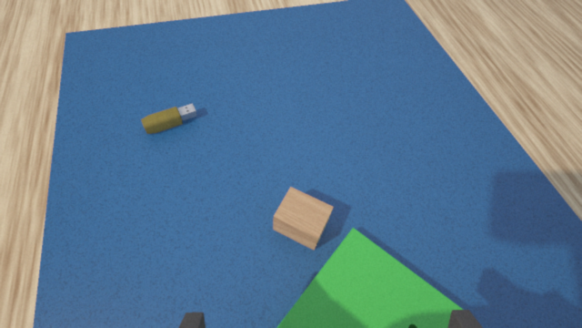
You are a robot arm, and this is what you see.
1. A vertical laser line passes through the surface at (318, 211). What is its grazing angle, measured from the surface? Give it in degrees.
roughly 90 deg
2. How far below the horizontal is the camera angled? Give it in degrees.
roughly 57 deg
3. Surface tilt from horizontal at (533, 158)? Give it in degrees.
roughly 2 deg
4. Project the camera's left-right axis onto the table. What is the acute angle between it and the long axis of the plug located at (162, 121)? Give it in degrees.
roughly 28 deg
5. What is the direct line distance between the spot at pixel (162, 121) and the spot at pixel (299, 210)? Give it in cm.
roughly 12.3 cm
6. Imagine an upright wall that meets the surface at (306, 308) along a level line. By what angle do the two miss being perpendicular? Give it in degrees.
roughly 0 deg
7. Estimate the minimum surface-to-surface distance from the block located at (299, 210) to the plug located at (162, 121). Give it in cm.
roughly 9.9 cm
